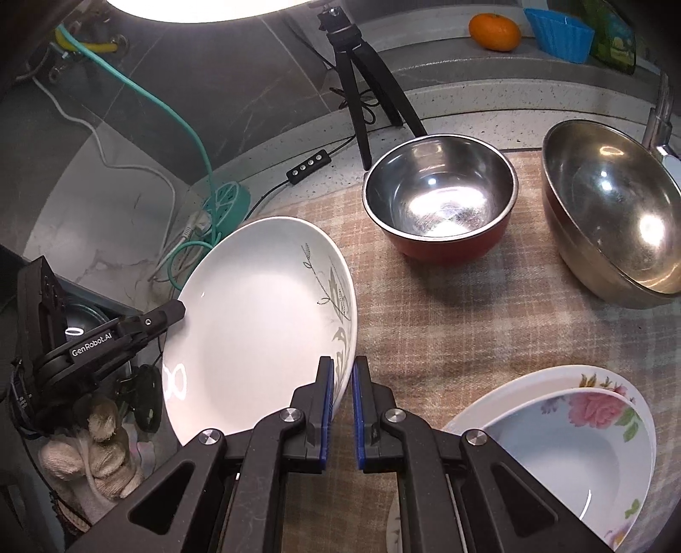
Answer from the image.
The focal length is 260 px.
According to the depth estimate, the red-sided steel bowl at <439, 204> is 20 cm from the camera.
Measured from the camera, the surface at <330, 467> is 18 cm away.
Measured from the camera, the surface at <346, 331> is 14 cm away.
